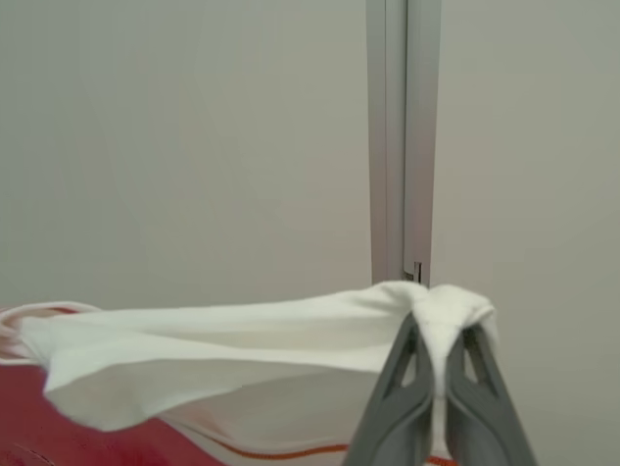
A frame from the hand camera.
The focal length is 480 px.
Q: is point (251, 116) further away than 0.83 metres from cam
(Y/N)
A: N
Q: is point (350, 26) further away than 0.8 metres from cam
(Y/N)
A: N
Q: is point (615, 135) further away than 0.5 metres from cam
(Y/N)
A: N
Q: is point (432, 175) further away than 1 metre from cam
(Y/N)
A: N
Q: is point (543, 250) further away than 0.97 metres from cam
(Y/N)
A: N
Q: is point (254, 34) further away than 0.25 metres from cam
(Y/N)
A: Y
